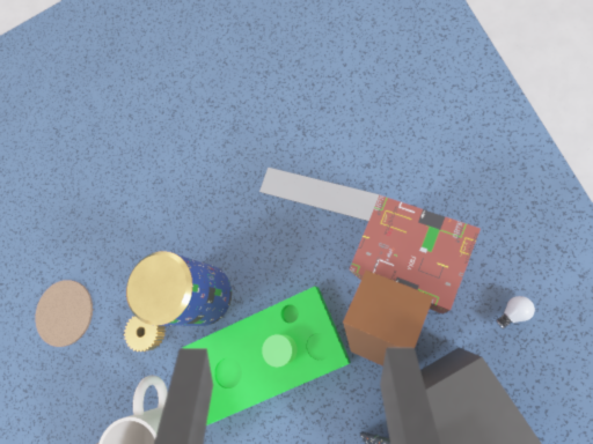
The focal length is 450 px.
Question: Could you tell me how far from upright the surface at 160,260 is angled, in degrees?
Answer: 87

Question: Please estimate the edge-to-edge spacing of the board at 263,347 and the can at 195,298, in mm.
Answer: 13

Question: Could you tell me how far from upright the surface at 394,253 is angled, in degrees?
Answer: 90

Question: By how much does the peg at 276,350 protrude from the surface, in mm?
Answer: 22

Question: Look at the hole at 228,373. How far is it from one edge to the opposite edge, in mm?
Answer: 33

